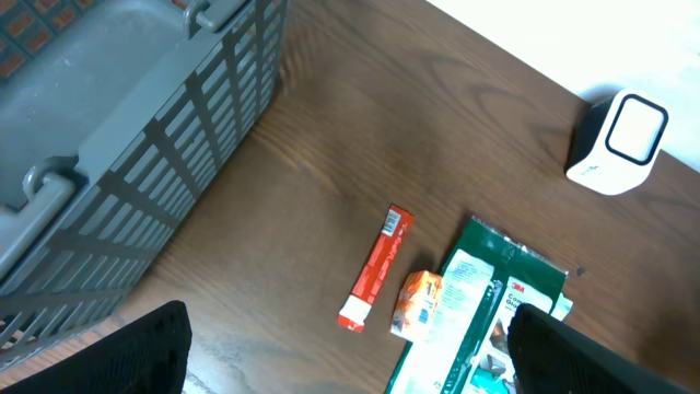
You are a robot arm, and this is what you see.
right shift needed to reach the grey slatted plastic basket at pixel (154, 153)? Answer: No.
How far back from the lens is the grey slatted plastic basket (centimetres)? Answer: Roughly 22.0 cm.
